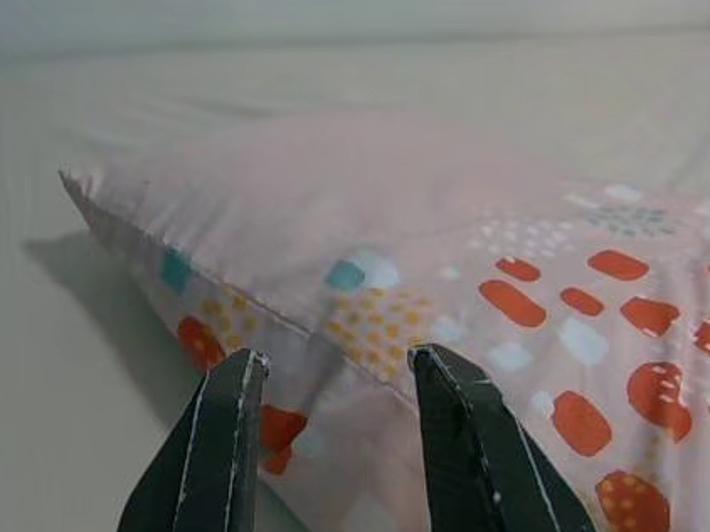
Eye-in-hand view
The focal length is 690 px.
**Question:** What's the depth to the spot at pixel 231,398? Round it. Say it as you would aloud.
**Answer:** Nine centimetres

**Question:** Say how far the spot at pixel 508,260 is from the spot at pixel 64,404. Round it. Say it as you would aloud.
**Answer:** Thirty-three centimetres

**Question:** In this photo, does the spot at pixel 487,49 lie less than 230 centimetres from the point the shot was taken from? Yes or no?
**Answer:** Yes

**Question:** Is it the spot at pixel 347,17 or the spot at pixel 137,351 that's farther from the camera?
**Answer:** The spot at pixel 347,17

**Question:** Quick check: how far is the spot at pixel 487,49 from the spot at pixel 63,351? Round it. Say it as you would aloud.
**Answer:** Seventy-six centimetres

**Question:** Estimate depth: the spot at pixel 63,351. Round it. Say it as you would aloud.
**Answer:** Fifty-three centimetres

